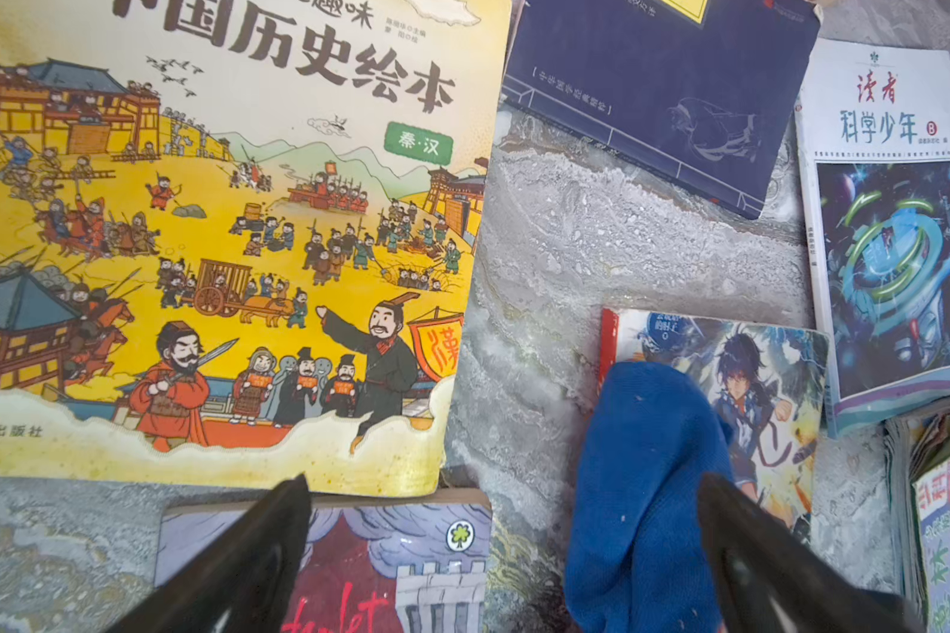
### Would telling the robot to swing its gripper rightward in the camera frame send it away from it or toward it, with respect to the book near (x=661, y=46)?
toward it

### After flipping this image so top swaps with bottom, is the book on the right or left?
right

